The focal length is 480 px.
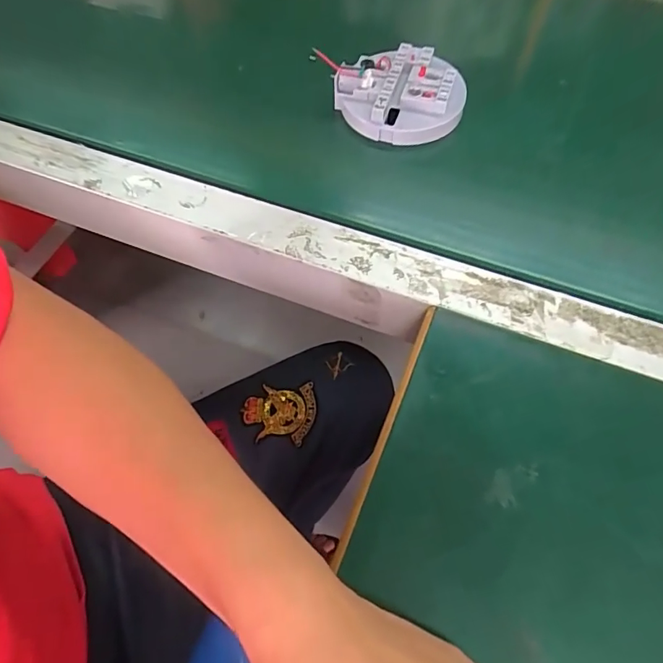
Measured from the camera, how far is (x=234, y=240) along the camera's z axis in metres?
0.338

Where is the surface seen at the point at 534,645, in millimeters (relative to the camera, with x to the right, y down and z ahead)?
(95, 147, 224)

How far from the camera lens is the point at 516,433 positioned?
0.267m

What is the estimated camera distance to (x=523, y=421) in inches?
10.61

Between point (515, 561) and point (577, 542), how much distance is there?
1.35 inches

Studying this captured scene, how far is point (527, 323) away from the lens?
299mm

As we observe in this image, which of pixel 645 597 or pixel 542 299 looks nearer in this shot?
pixel 645 597

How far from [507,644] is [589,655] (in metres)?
0.037

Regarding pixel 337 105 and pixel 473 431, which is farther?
pixel 337 105

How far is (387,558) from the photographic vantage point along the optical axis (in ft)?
0.791

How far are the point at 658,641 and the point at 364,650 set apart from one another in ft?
0.512

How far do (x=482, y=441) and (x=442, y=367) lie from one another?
0.156 ft

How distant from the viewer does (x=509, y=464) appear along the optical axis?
0.259 metres

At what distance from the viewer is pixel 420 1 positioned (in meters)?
0.638

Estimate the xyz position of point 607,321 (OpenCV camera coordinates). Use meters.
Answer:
(0.173, -0.006, 0.299)

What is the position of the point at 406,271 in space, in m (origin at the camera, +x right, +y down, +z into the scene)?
(0.050, -0.040, 0.321)

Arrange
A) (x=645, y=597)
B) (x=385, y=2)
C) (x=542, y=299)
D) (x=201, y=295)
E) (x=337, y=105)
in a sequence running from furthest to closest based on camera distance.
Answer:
(x=201, y=295), (x=385, y=2), (x=337, y=105), (x=542, y=299), (x=645, y=597)

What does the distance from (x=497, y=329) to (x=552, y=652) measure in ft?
0.551

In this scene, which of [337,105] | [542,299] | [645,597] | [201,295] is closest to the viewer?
[645,597]

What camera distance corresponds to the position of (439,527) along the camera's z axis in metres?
0.248

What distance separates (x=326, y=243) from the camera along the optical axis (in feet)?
1.092

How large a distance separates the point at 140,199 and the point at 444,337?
24.4 cm

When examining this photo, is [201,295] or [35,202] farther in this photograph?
[201,295]
